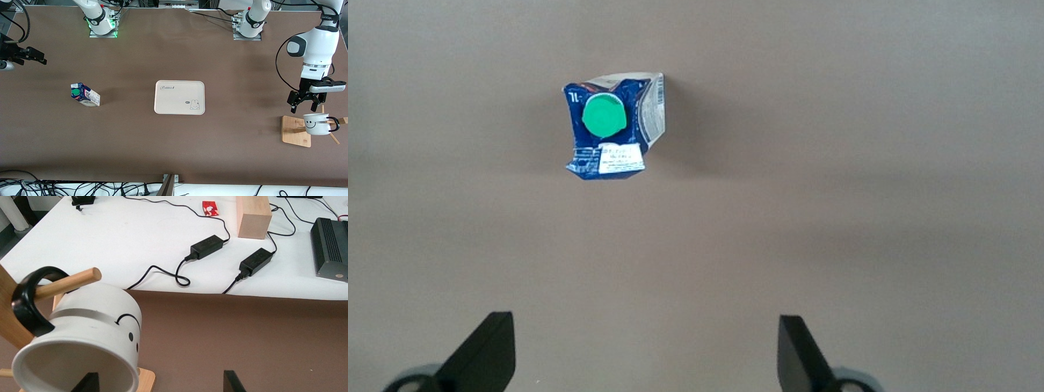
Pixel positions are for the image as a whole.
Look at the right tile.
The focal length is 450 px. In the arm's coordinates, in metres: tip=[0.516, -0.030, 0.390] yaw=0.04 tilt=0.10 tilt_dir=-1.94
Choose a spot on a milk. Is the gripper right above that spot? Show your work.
Milk: at (612, 125)
Going straight down, the gripper lands at: (680, 146)
Offset right in the picture ≈ -0.045 m
Offset up in the picture ≈ 0.051 m
Picture right, in the arm's axes = (cos(yaw), sin(yaw)) = (cos(0.04), sin(0.04)) = (0.999, 0.040)
Picture up, in the arm's axes = (-sin(yaw), cos(yaw)) = (-0.040, 0.999)
Move = offset right × picture right + offset up × picture up = -0.045 × (0.999, 0.040) + 0.051 × (-0.040, 0.999) = (-0.047, 0.049) m
New position = tip + move = (0.516, -0.030) + (-0.047, 0.049) = (0.469, 0.019) m
Distance to move = √((-0.047)² + 0.049²) = 0.068 m
Lined up (within 0.02 m)? 0.068 ≥ 0.02, so no
